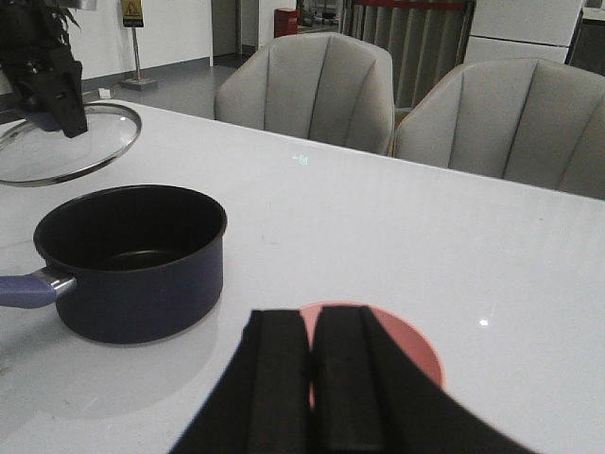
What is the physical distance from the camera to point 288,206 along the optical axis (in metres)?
0.689

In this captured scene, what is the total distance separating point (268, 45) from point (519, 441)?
44.31 inches

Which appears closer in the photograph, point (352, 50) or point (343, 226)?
point (343, 226)

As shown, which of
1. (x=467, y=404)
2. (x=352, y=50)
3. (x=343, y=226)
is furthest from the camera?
(x=352, y=50)

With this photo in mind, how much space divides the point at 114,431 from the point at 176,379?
0.198 feet

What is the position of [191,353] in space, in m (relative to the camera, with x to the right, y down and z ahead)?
(-0.097, 0.123, 0.419)

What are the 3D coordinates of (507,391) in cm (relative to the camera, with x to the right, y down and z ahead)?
(17.8, 15.0, 40.4)

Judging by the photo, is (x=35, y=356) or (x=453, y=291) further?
(x=453, y=291)

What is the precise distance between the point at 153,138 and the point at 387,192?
1.556 feet

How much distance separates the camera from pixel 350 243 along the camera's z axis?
605 mm

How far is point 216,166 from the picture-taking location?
0.811 meters

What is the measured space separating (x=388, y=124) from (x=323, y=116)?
0.737 feet

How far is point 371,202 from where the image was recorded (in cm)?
71.8

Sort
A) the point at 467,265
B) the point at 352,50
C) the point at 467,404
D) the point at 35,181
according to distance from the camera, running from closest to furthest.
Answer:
the point at 467,404 < the point at 35,181 < the point at 467,265 < the point at 352,50

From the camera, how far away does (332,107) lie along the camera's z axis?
121.9 centimetres

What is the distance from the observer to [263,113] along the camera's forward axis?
1272 millimetres

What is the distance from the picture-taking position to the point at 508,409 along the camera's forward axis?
1.270 ft

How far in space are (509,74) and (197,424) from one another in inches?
45.96

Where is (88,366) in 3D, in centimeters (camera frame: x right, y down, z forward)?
(-18.0, 12.8, 40.0)

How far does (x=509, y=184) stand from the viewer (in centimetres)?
80.7

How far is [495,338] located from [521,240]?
0.732ft

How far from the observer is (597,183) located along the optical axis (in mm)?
921
